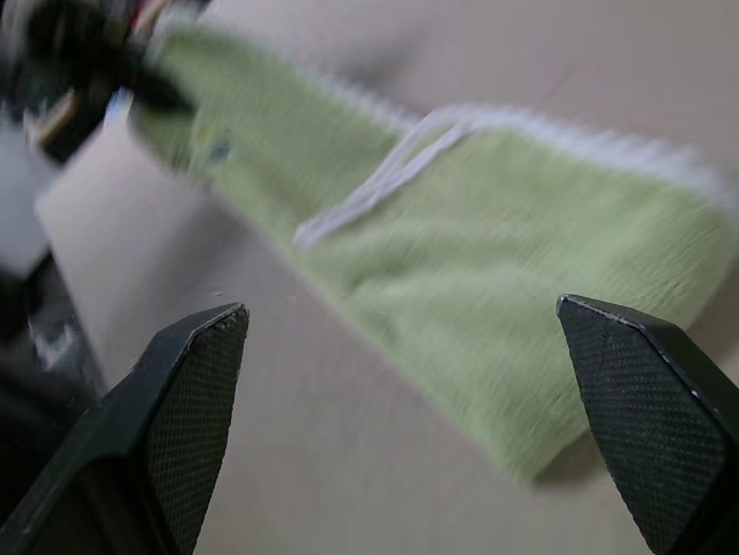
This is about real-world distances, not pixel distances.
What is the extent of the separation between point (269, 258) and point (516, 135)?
151 mm

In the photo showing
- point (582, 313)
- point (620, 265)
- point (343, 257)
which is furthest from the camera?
point (343, 257)

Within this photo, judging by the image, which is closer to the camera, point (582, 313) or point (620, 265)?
point (582, 313)

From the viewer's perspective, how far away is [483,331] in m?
0.172

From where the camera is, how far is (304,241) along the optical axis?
0.826ft

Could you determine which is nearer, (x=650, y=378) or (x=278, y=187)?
(x=650, y=378)

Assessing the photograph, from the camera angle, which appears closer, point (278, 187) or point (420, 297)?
point (420, 297)

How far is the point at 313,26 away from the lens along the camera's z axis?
1.305 ft

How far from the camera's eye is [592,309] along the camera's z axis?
8.8 cm

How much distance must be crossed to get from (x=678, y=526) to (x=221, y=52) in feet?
1.045

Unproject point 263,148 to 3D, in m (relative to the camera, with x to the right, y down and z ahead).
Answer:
(-0.061, -0.079, 0.284)

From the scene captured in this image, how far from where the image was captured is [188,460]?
0.068 m

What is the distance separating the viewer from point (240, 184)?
281 millimetres

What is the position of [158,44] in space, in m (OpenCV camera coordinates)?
(-0.129, -0.147, 0.287)

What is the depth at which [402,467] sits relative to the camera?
17.2cm

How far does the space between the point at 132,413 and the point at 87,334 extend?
13.74 inches

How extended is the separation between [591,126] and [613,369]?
0.513 ft

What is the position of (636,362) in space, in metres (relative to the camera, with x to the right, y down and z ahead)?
(0.044, 0.014, 0.073)

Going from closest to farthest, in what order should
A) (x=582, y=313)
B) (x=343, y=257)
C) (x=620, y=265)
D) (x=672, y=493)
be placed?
1. (x=672, y=493)
2. (x=582, y=313)
3. (x=620, y=265)
4. (x=343, y=257)

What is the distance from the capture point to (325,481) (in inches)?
7.34

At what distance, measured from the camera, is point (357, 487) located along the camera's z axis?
17.8 cm

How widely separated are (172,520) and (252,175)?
0.242 meters

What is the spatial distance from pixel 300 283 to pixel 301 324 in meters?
0.025
